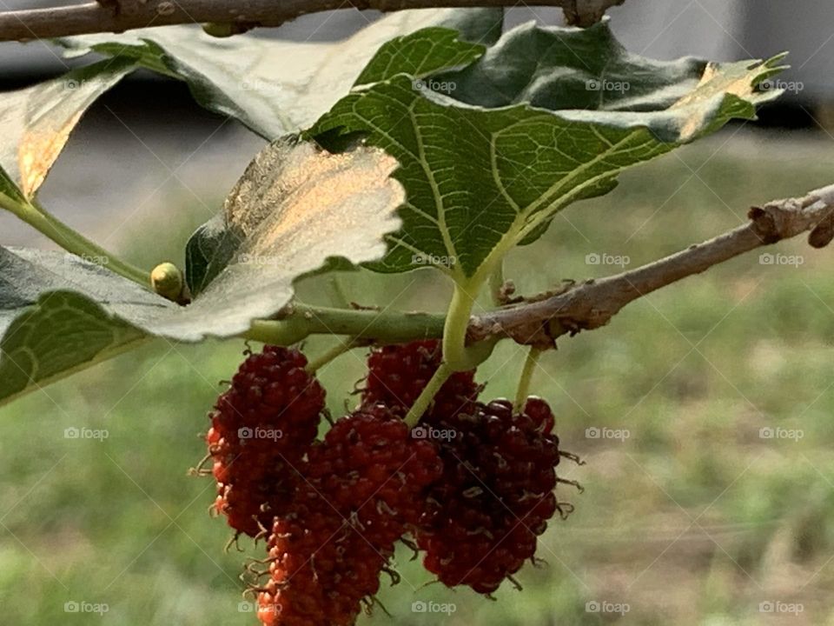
Looking through the camera, the green leaf at pixel (527,142) is about 7.1 inches away.
As the crow flies, the berry stem at pixel (428,395) to the ripening mulberry fruit at pixel (491,494) is 0.6 inches.
The camera sees the mulberry cluster at pixel (263,436) at a depth of 7.6 inches.
Measured from the camera, the ripening mulberry fruit at pixel (491,494) is 7.9 inches away.
